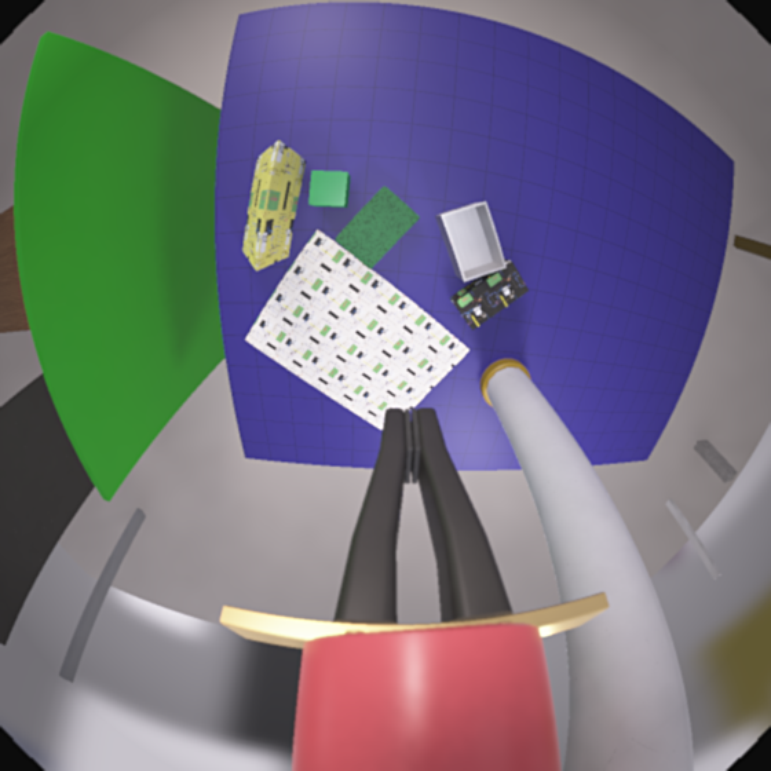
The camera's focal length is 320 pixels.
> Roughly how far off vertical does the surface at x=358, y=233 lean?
Roughly 90°.
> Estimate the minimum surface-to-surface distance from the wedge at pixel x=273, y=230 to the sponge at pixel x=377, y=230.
Roughly 6.6 cm.
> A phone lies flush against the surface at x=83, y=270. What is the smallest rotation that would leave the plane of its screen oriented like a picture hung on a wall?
Roughly 0°.
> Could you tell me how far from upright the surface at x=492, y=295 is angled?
Roughly 90°.
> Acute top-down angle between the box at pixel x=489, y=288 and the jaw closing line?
Roughly 38°.
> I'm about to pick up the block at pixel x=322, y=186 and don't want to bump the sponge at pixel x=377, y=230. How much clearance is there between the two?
Roughly 1.8 cm.
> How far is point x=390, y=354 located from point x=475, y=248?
Roughly 21.0 cm.
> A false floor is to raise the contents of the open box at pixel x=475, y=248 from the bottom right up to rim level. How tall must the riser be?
Roughly 4.7 cm.
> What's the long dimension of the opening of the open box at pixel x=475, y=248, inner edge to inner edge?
Roughly 8.9 cm.
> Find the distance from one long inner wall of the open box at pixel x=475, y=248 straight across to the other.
Roughly 5.8 cm.
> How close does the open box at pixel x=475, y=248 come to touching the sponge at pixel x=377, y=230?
Roughly 2.5 cm.
